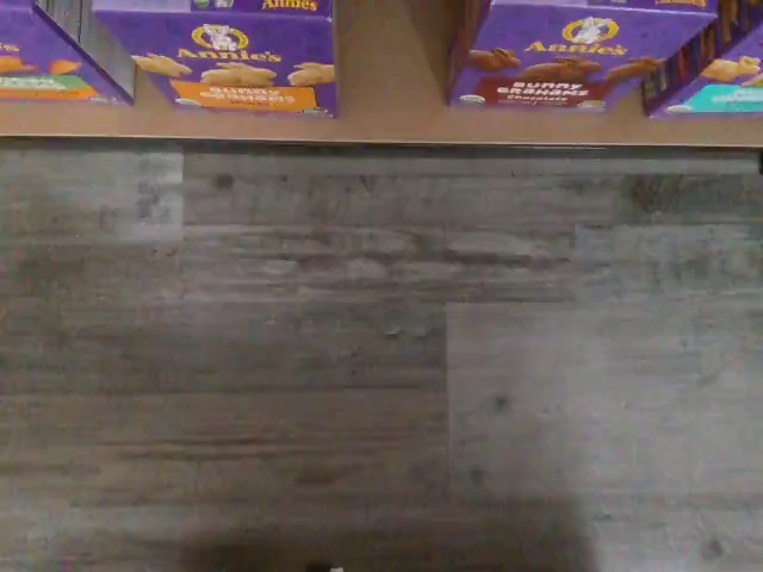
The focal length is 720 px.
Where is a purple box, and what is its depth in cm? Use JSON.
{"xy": [216, 54], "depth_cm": 46.9}
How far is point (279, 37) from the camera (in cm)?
44.3
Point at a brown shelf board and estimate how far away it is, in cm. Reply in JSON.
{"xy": [394, 41], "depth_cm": 62.2}
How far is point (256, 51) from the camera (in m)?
0.464
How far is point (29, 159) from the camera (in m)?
0.670
